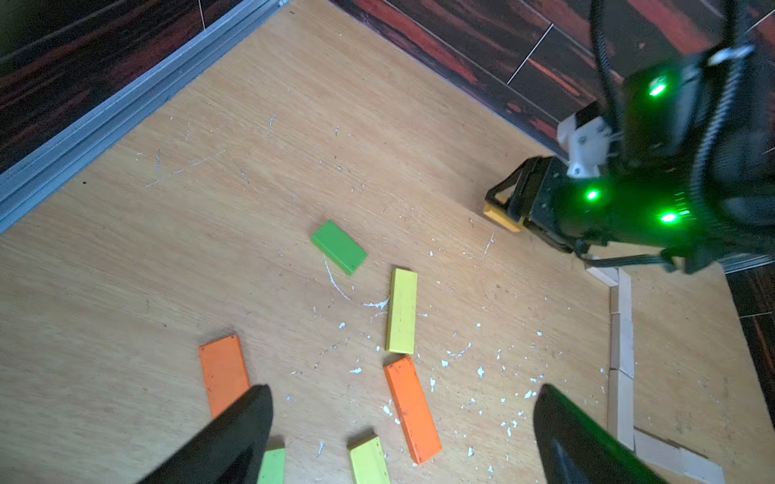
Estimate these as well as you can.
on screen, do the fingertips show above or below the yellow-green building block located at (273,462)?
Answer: In the picture, the fingertips are above the yellow-green building block located at (273,462).
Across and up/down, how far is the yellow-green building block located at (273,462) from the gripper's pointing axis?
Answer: In the end effector's frame, pointing the fingers straight at the yellow-green building block located at (273,462) calls for a shift of 10.0 cm to the left and 15.7 cm down.
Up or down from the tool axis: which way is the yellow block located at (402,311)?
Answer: In the gripper's own frame, pointing straight at the yellow block located at (402,311) requires the gripper to move down.
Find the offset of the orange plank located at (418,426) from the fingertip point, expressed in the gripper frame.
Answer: 2.1 cm to the right, 18.3 cm down and 10.2 cm forward, relative to the hand.
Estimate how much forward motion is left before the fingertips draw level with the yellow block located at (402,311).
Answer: 18.0 cm ahead.
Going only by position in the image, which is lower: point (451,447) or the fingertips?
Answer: In the image, point (451,447) appears lower than the fingertips.
